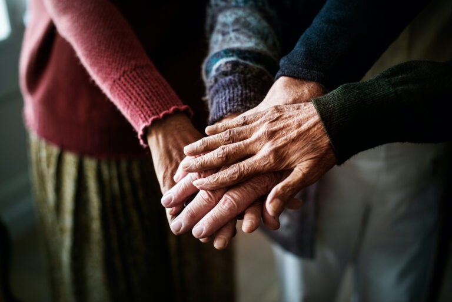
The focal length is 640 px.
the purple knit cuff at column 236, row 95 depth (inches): 31.2
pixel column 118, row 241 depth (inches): 41.4
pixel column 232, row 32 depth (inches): 33.3
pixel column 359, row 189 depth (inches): 41.9
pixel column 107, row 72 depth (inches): 32.5
